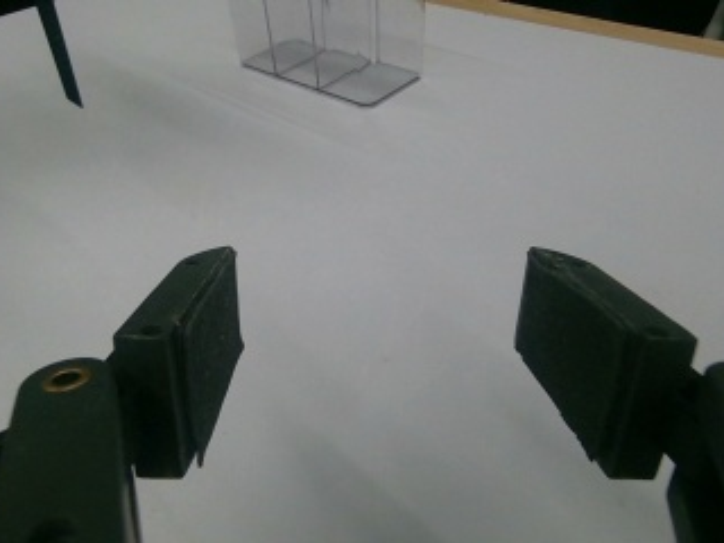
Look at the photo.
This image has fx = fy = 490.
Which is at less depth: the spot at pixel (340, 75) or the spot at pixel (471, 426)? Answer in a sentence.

Checking the spot at pixel (340, 75) against the spot at pixel (471, 426), the one with less depth is the spot at pixel (471, 426).

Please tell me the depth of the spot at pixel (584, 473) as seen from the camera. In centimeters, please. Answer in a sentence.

The camera is separated from the spot at pixel (584, 473) by 14.5 cm.

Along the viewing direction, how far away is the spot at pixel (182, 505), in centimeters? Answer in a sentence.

The z-distance from the camera to the spot at pixel (182, 505) is 14.0 cm.

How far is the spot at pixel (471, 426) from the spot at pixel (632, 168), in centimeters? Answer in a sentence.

The vector from the spot at pixel (471, 426) to the spot at pixel (632, 168) has a length of 17.1 cm.

